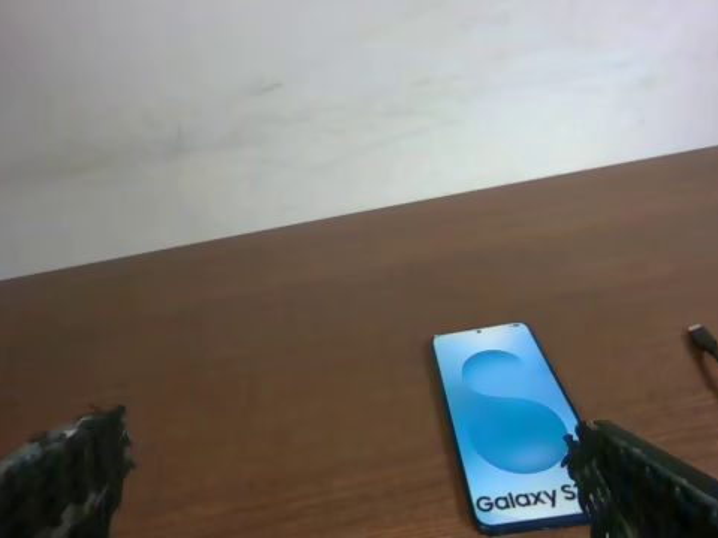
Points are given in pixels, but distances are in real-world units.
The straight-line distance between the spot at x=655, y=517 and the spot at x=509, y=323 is 32 centimetres.
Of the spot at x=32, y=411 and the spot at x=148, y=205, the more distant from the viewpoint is the spot at x=148, y=205.
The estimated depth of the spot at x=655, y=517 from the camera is 7 centimetres.
